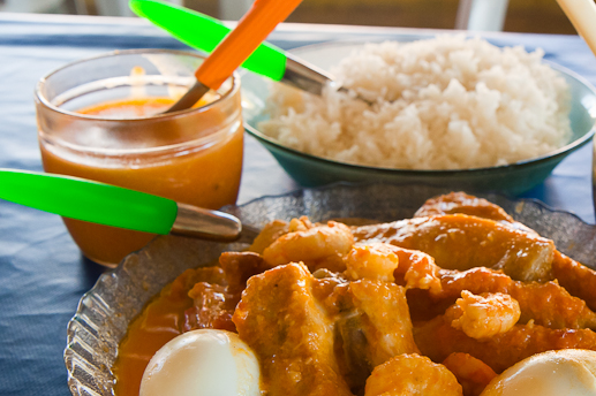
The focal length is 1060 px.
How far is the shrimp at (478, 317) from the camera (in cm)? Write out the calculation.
Endpoints: (445, 313), (519, 318)
Actual size ≈ 2.6 cm
Size in pixels = √((519 - 445)² + (318 - 313)²) = 74 px
Depth = focal length × actual size / size in pixels = 1060 × 2.6 / 74 = 37.2 cm
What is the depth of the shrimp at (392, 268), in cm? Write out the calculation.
Endpoints: (344, 261), (439, 278)
Actual size ≈ 3.6 cm
Size in pixels = √((439 - 344)² + (278 - 261)²) = 97 px
Depth = focal length × actual size / size in pixels = 1060 × 3.6 / 97 = 39.3 cm
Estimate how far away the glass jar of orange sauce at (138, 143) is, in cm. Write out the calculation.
Endpoints: (116, 51), (116, 264)
Actual size ≈ 9.7 cm
Size in pixels = 264 - 51 = 213 px
Depth = focal length × actual size / size in pixels = 1060 × 9.7 / 213 = 48.3 cm
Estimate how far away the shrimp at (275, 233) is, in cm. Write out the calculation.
Endpoints: (247, 249), (308, 219)
Actual size ≈ 2.8 cm
Size in pixels = √((308 - 247)² + (249 - 219)²) = 68 px
Depth = focal length × actual size / size in pixels = 1060 × 2.8 / 68 = 43.6 cm
